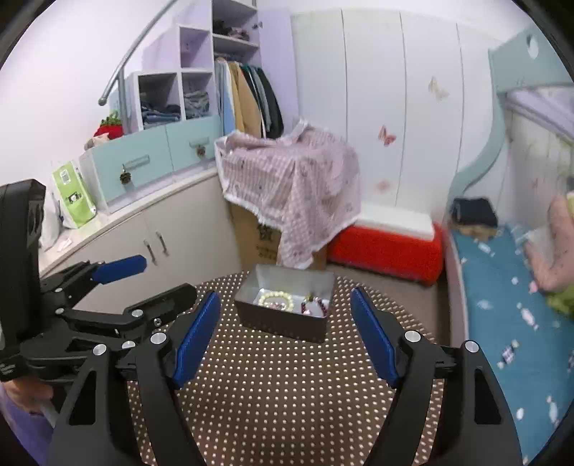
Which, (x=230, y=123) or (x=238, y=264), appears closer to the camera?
(x=230, y=123)

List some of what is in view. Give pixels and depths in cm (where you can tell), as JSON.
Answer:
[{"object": "red bracelet", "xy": [316, 307]}, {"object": "pale bracelet", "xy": [275, 299]}, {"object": "box", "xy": [283, 323], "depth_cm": 30.9}]

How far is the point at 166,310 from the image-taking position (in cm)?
11.3

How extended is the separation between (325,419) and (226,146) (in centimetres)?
113.9

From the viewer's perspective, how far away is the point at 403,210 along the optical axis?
1383 mm

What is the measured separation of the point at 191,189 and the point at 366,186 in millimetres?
1165

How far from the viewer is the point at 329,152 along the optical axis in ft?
3.580

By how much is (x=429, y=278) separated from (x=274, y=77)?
1.742 meters

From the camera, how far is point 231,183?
3.520ft

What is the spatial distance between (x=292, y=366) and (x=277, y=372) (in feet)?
0.076

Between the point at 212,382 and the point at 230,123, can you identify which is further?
the point at 230,123

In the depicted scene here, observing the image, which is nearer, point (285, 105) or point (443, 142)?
point (443, 142)

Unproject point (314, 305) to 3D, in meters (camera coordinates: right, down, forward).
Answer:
(0.056, 0.118, 0.381)

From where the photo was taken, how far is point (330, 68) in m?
1.154

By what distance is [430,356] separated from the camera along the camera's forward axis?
0.198 ft

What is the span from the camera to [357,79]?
111.8 cm

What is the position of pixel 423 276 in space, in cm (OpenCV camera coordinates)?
(90.6, 24.3, 121.1)

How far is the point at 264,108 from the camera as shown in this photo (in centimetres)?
126.5
